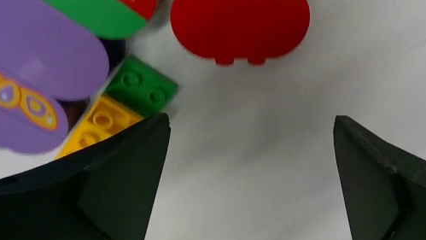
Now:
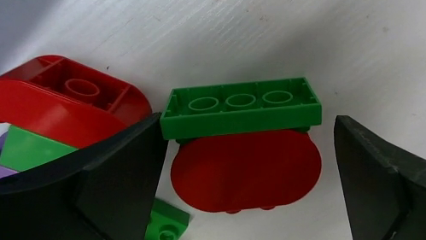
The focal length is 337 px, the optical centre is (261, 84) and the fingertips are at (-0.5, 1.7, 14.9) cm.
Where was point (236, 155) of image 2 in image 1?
out of view
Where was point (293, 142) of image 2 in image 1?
out of view
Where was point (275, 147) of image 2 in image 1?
out of view
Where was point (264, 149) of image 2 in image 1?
out of view
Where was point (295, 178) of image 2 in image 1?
[285, 32]
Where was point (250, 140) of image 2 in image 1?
out of view
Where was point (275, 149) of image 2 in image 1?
out of view
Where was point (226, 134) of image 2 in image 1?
out of view
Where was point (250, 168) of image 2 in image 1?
[244, 15]
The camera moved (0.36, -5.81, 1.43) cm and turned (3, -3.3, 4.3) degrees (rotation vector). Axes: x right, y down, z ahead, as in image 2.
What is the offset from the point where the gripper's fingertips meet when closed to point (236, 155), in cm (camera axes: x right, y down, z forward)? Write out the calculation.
In image 1: out of view, so can't triangulate
Estimated depth ≈ 13.6 cm
Right of the camera = (x − centre x) × depth / focal length = (236 − 261) × 13.6 / 337 = -1.0 cm
Down from the camera = (y − centre y) × depth / focal length = (155 − 84) × 13.6 / 337 = 2.9 cm
Offset = (right, down, depth) − fingertips = (-1.0, 2.9, 13.6) − (-0.5, 1.7, 14.9) = (-0.5, 1.2, -1.3) cm
If I closed now, would that point be between the fingertips? yes
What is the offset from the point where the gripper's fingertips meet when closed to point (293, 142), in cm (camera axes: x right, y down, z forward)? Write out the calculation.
In image 1: out of view, so can't triangulate
Estimated depth ≈ 13.7 cm
Right of the camera = (x − centre x) × depth / focal length = (293 − 261) × 13.7 / 337 = 1.3 cm
Down from the camera = (y − centre y) × depth / focal length = (142 − 84) × 13.7 / 337 = 2.4 cm
Offset = (right, down, depth) − fingertips = (1.3, 2.4, 13.7) − (-0.5, 1.7, 14.9) = (1.8, 0.7, -1.2) cm
If I closed now, would that point be between the fingertips? yes
